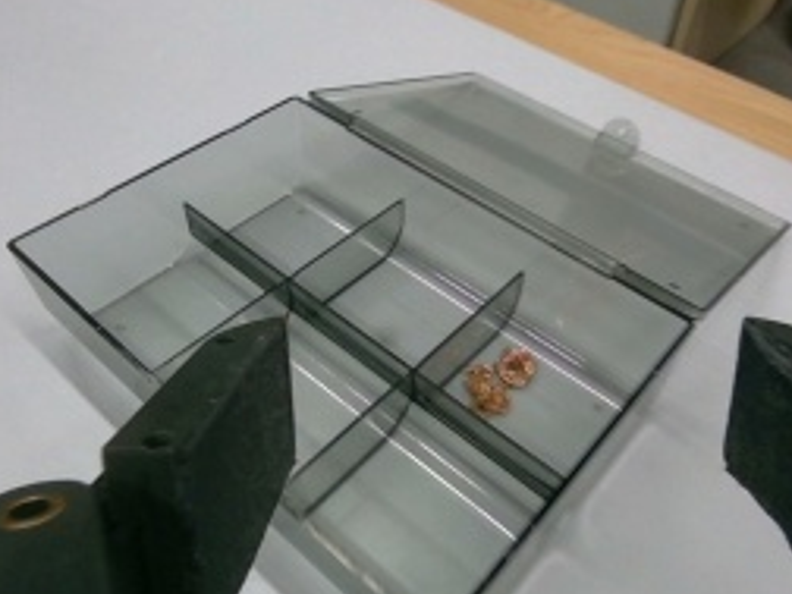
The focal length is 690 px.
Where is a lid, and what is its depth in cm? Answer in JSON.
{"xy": [633, 215], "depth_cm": 30.0}
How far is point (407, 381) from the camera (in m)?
0.213
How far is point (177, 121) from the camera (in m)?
0.334
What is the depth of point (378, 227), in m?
0.262
